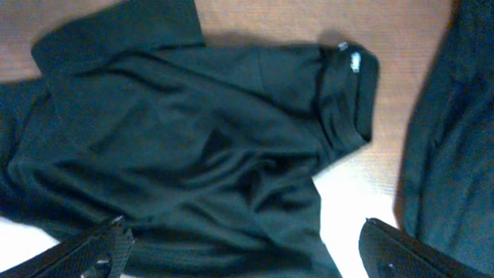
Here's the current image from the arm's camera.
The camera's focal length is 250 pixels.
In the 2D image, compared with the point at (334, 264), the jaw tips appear higher.
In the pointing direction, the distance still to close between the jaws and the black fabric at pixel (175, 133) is 8.6 inches.
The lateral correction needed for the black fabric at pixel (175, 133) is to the left.
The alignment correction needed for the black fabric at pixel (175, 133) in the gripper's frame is 3.5 inches left and 2.2 inches down.
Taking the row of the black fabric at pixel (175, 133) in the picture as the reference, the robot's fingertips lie below it.
